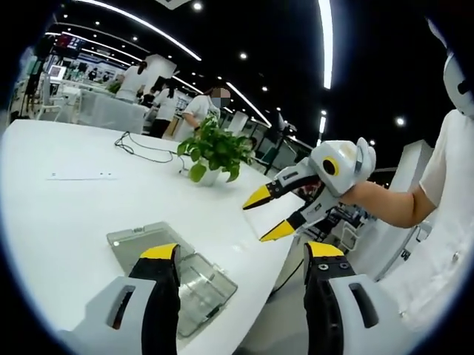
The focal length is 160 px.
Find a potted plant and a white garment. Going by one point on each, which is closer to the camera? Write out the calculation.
Potted plant: pixel (216, 151), depth ≈ 67.9 cm
White garment: pixel (164, 115), depth ≈ 223.5 cm
Depths: 67.9 < 223.5
Closer: potted plant
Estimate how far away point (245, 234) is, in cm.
53.3
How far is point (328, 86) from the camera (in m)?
1.956
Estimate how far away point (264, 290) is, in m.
0.317
